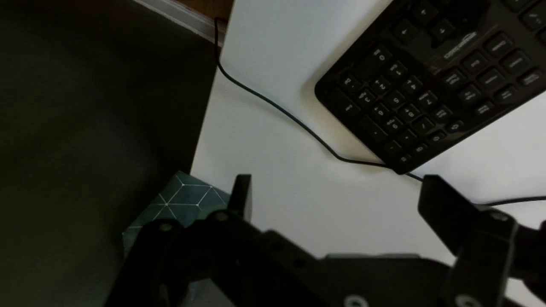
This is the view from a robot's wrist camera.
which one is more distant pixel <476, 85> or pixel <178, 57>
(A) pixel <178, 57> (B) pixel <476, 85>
A
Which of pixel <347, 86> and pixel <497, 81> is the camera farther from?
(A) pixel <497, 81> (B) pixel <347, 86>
B
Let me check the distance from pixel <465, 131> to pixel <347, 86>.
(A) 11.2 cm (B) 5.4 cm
A
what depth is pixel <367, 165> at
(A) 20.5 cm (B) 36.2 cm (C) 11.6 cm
B
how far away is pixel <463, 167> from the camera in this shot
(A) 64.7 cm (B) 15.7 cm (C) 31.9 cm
C
